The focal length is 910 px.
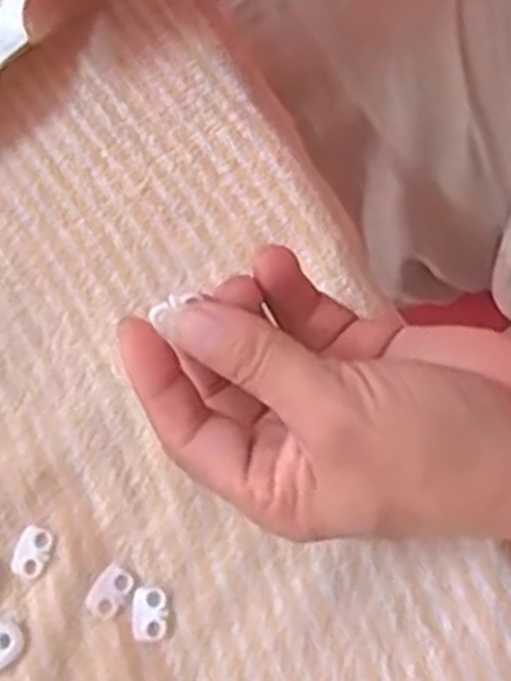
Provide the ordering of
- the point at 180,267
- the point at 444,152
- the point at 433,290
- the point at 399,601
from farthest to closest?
the point at 433,290 > the point at 444,152 > the point at 180,267 > the point at 399,601

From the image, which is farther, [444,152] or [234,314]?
[444,152]

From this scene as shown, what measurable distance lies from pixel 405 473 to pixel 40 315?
0.17 meters

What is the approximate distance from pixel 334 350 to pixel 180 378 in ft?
0.18

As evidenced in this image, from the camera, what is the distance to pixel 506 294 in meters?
0.47

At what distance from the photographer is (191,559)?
337 millimetres

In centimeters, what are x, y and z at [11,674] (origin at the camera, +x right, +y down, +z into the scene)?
(-8.8, 12.0, 33.3)

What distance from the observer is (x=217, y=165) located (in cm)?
37.4

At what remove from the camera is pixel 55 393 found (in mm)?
358

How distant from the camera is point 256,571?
0.33 meters

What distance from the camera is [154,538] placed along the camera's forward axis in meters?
0.34

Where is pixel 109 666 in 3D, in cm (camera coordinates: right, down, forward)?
(-5.2, 11.6, 33.1)

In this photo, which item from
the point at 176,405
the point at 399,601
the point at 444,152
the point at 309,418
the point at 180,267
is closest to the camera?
the point at 309,418

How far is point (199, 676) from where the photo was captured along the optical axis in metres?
0.33

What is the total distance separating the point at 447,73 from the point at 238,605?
0.854 ft

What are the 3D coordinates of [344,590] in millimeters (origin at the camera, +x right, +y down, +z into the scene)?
(32, 89, 329)

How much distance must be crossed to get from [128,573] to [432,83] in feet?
0.86

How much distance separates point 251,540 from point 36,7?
0.732 feet

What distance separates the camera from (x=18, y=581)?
340 millimetres

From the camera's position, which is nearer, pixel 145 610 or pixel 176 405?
pixel 176 405

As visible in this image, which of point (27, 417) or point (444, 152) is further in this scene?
point (444, 152)

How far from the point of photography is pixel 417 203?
0.46m

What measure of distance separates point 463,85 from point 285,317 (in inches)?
7.39
